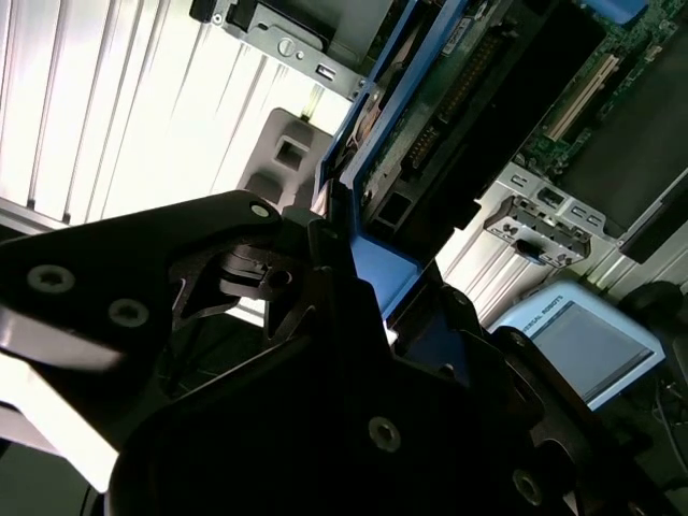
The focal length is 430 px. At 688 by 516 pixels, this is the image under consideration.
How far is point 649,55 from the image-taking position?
0.389 meters

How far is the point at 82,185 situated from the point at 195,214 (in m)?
0.464

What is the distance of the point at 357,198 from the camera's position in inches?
5.84

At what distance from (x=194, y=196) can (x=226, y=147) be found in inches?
2.79

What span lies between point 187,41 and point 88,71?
10.6 centimetres

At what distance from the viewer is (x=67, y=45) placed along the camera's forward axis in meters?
0.403

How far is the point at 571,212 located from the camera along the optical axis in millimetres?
302

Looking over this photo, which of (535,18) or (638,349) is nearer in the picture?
(535,18)

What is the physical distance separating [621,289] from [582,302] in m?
0.078

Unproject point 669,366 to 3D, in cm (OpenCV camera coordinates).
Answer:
(40.5, 13.7, 52.2)

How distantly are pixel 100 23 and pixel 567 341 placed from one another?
25.01 inches

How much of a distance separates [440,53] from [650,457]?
2545 mm

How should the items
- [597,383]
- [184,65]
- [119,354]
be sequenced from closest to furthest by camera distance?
[119,354], [184,65], [597,383]

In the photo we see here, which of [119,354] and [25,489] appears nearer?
[119,354]

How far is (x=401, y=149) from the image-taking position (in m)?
0.133

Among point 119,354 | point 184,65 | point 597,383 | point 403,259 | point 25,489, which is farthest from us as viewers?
point 25,489

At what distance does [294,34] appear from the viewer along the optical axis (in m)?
0.245

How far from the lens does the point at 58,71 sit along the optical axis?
0.414 meters

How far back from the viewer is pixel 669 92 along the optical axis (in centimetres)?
35.4

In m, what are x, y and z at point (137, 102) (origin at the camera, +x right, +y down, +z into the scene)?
(-0.209, -0.156, 0.429)

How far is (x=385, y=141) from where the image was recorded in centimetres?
14.9

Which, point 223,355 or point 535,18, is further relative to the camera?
point 223,355

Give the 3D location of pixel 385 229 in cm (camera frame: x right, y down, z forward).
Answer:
(1.3, -0.8, 13.4)
